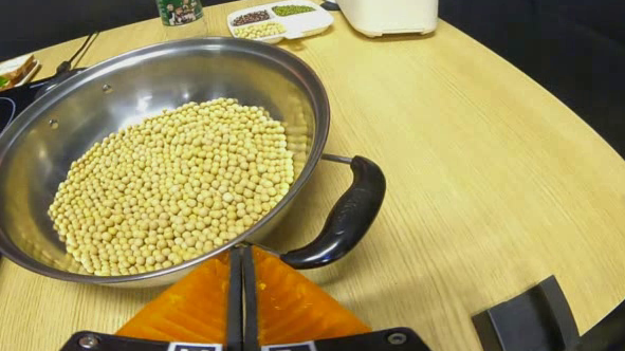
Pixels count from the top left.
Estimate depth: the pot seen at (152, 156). About 25.2 centimeters.
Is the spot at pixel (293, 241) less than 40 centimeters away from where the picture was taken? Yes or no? Yes.
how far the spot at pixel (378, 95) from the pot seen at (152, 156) About 21.6 centimeters.
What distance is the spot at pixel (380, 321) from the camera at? About 16.8 centimeters.
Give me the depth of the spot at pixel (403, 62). About 35.9 centimeters.
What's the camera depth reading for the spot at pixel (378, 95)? About 31.7 centimeters.
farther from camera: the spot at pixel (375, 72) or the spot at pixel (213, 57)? The spot at pixel (375, 72).
